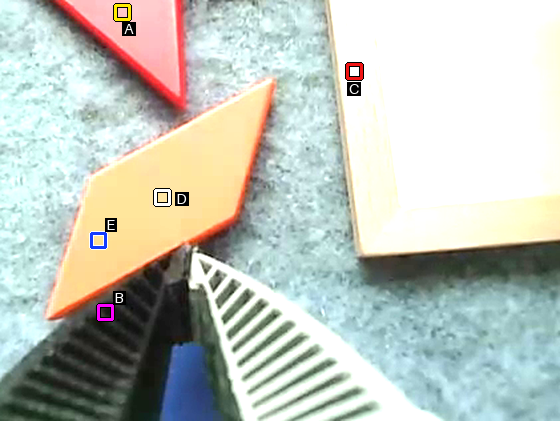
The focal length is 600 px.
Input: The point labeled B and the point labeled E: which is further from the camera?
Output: From the camera's viewpoint, the farther of the point labeled B and the point labeled E is the point labeled E.
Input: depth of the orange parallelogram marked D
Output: Judging by eye, the orange parallelogram marked D is 136 millimetres from the camera.
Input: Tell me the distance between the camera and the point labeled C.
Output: In camera coordinates, the point labeled C has a depth of 144 millimetres.
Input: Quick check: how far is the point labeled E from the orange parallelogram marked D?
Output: The straight-line distance between the point labeled E and the orange parallelogram marked D is 17 millimetres.
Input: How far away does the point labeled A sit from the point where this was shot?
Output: Measured from the camera, the point labeled A is 143 millimetres away.
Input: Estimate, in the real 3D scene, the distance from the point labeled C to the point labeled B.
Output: The distance from the point labeled C to the point labeled B is 81 millimetres.
